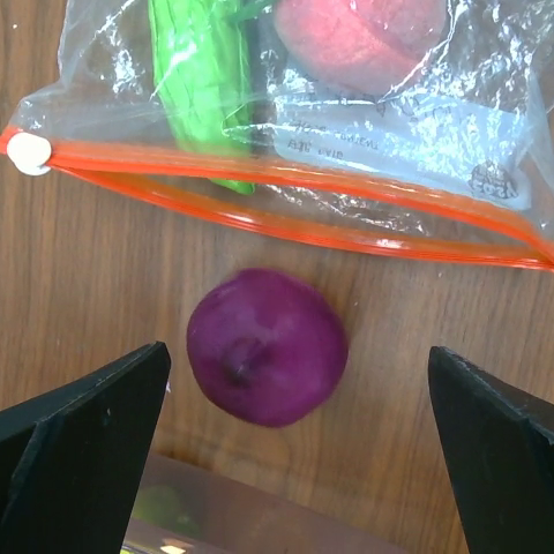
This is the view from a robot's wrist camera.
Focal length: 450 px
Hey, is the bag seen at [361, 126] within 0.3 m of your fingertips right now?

Yes.

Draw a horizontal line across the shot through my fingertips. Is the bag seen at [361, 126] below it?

No.

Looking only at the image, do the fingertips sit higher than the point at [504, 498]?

Yes.

